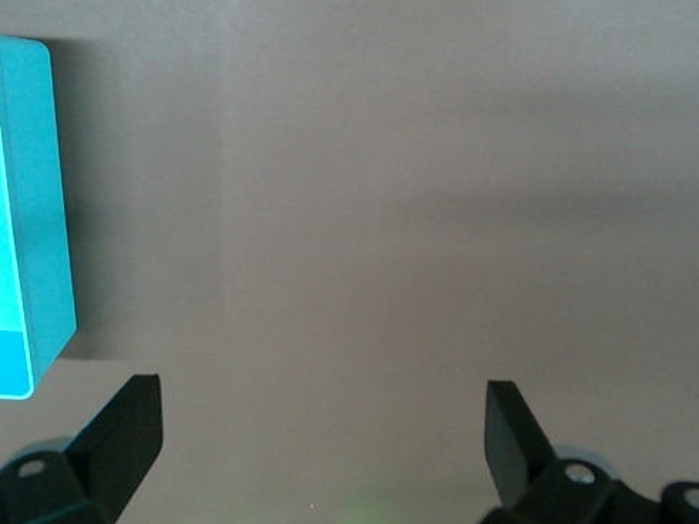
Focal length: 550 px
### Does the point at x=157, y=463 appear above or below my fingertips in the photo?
below

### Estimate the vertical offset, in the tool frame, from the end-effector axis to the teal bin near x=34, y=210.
2.7cm up

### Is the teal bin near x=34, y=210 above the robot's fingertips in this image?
yes

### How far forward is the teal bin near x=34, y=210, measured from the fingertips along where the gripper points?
32.7cm

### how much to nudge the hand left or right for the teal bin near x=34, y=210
27.9cm to the left

